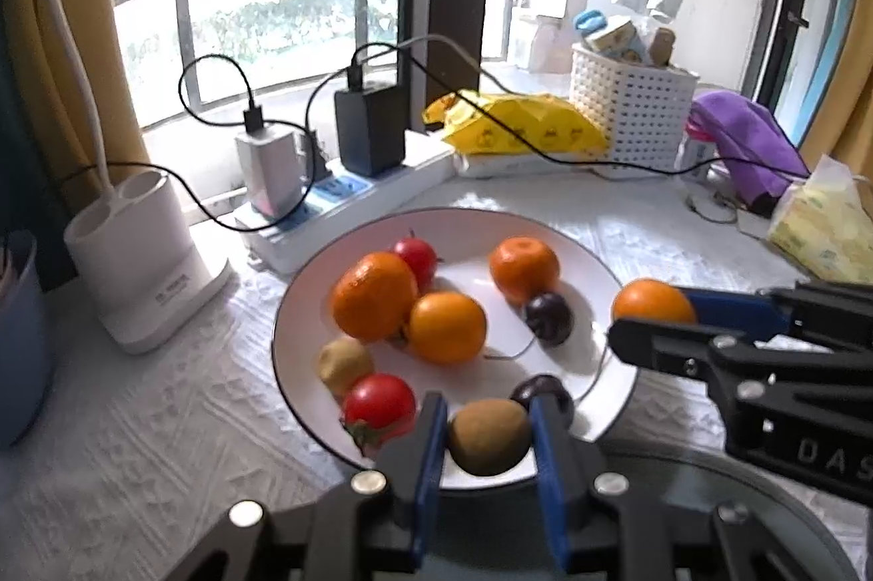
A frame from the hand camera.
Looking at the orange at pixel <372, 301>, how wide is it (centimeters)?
Somewhere near 4.3 cm.

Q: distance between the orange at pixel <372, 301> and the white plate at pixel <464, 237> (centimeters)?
8.9 cm or so.

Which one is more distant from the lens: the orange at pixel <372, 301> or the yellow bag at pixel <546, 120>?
The yellow bag lies farther out.

